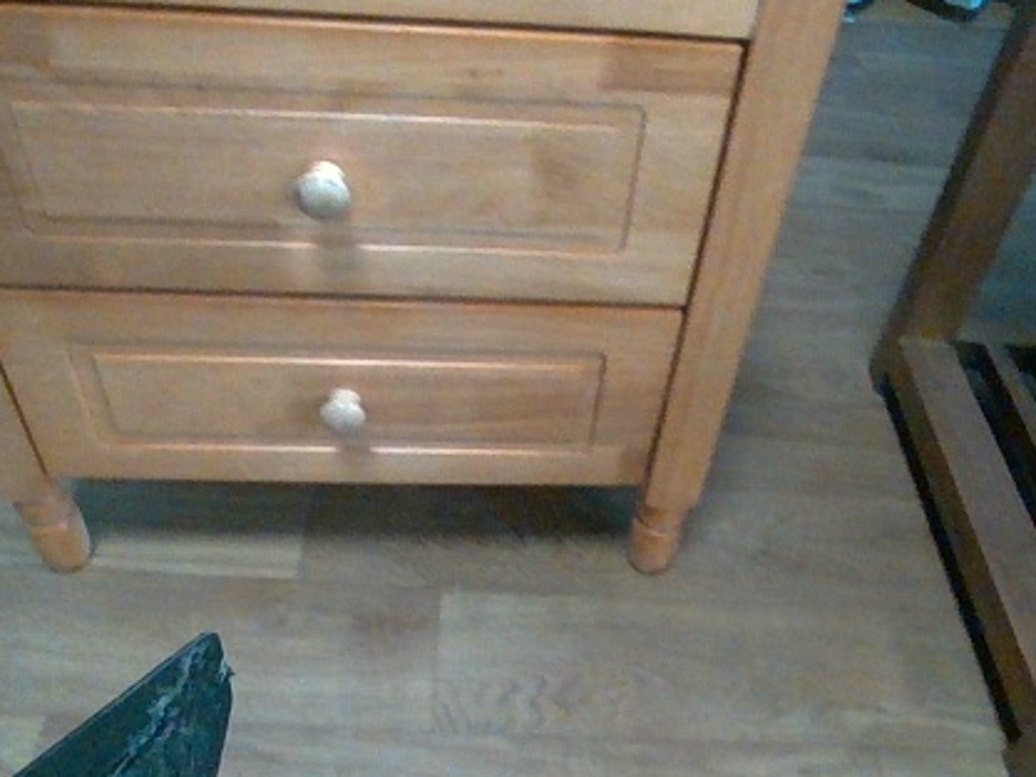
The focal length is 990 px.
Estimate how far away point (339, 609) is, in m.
0.674
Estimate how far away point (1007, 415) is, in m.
0.797
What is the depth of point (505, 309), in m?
0.526
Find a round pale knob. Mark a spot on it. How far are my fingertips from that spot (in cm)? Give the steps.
Where the fingertips would meet: at (619, 659), depth ≈ 10.0 cm
Round pale knob: at (321, 187), depth ≈ 44.3 cm
Forward = object depth - fingertip depth = 44.3 - 10.0 = 34.3 cm
Right of the fingertips ≈ -10.6 cm
Down from the fingertips ≈ -13.5 cm
Total distance = √(forward² + right² + down²) = √(34.3² + (-10.6)² + (-13.5)²) = 38.4 cm
